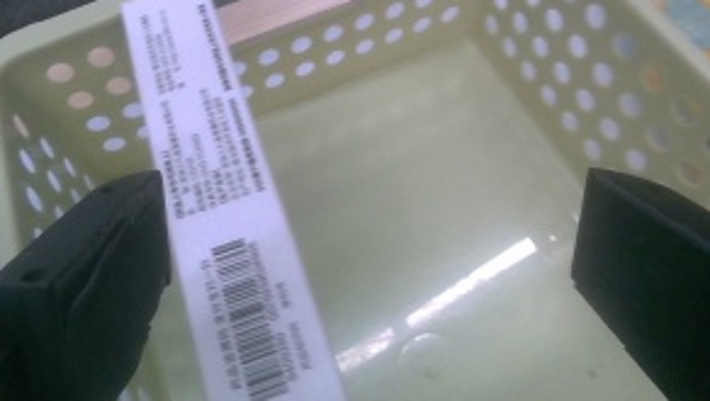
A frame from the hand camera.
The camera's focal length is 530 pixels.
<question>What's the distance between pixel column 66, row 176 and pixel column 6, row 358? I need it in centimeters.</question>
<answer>15.7 centimeters</answer>
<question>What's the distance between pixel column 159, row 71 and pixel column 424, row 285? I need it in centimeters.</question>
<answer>13.3 centimeters</answer>
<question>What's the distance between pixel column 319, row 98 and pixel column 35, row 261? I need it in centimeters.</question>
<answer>20.0 centimeters</answer>
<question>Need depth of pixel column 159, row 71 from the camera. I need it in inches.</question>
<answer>5.8 inches</answer>
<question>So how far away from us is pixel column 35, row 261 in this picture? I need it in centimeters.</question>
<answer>6.6 centimeters</answer>
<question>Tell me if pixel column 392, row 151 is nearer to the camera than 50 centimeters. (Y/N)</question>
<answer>Y</answer>
